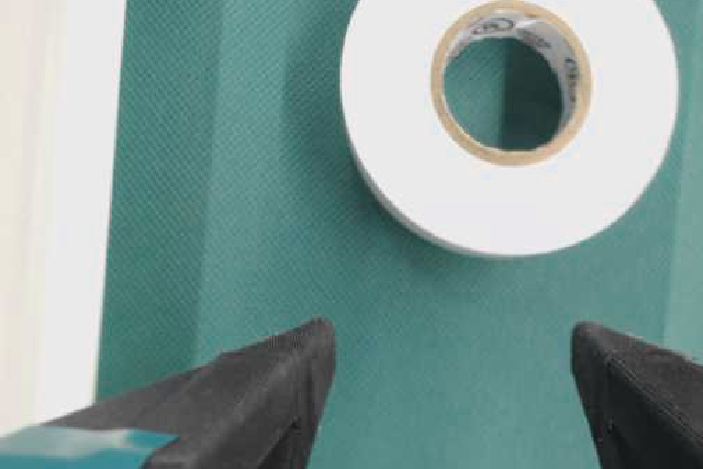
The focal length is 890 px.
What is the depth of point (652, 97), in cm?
20.0
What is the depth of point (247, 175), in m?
0.207
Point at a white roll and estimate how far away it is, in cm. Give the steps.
Location: (481, 201)
Edges: (345, 118), (674, 118)
Apparent size = 674 - 345 = 329 px
True size ≈ 7.4 cm
Depth = focal length * true size / apparent size = 890 * 7.4 / 329 = 20.0 cm
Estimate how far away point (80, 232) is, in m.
0.166
